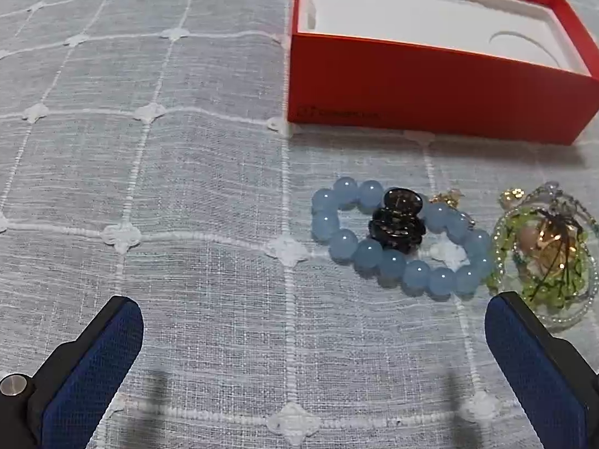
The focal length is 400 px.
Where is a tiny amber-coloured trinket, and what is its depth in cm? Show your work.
Pixel: (397, 226)
Edges: (388, 249), (412, 191)
Size in pixels = √((412 − 388)² + (249 − 191)²) = 63 px
True size ≈ 2.7 cm
Depth = focal length × true size ÷ size in pixels = 400 × 2.7 ÷ 63 = 17.1 cm
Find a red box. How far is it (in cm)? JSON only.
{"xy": [357, 81], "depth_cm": 18.4}
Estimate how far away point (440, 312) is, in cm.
15.1
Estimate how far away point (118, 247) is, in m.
0.154
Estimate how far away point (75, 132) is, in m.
0.186
